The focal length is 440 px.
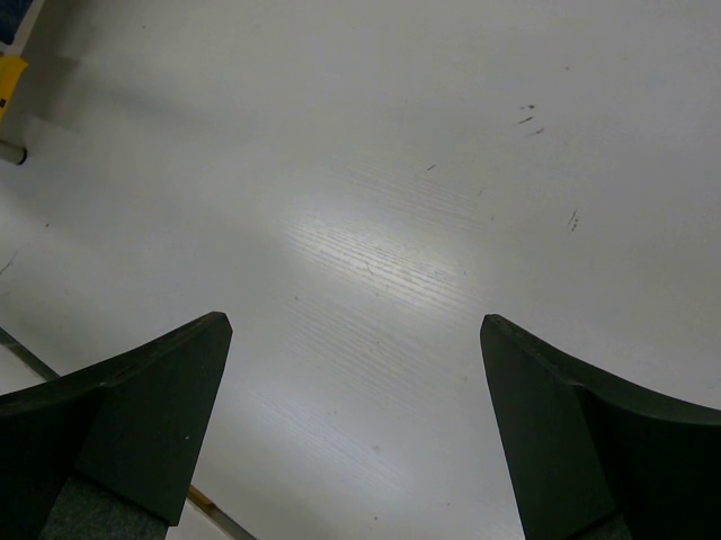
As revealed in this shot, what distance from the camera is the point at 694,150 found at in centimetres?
29.8

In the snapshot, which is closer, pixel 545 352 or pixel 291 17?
pixel 545 352

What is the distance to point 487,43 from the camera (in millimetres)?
367

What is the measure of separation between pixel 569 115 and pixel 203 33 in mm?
406

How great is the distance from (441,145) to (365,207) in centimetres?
8.1

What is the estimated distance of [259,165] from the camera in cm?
43.3

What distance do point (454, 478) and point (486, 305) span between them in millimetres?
128

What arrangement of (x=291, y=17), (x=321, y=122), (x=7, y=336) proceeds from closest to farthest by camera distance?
1. (x=321, y=122)
2. (x=291, y=17)
3. (x=7, y=336)

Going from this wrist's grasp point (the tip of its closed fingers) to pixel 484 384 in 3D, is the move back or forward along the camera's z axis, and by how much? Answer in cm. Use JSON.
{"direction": "forward", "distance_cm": 17.3}

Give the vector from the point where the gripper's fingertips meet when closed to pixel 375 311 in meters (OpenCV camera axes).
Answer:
(0.010, 0.017, 0.213)

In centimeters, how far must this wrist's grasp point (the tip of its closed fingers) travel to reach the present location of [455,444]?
21.7

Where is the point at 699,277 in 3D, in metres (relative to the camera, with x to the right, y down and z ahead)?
(0.214, 0.007, 0.284)

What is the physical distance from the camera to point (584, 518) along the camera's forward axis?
78mm

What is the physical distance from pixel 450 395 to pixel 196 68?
43.8 cm

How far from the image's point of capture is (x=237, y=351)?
0.405 metres

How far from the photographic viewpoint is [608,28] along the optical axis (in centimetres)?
33.3

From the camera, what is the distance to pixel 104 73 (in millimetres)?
550

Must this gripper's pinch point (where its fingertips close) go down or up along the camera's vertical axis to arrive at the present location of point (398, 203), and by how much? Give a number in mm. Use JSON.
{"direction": "up", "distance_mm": 73}

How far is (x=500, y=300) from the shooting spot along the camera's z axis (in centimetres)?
32.8

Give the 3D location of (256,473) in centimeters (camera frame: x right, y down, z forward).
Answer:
(-9.8, 17.8, 37.8)

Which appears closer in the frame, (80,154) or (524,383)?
(524,383)

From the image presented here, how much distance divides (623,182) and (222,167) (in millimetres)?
362

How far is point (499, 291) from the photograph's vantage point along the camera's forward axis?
12.96 inches

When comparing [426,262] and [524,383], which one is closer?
[524,383]

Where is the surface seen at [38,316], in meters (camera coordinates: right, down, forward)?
(-0.393, 0.059, 0.518)

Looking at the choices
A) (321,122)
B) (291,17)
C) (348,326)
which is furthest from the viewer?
(291,17)

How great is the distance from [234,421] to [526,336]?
34.2 centimetres
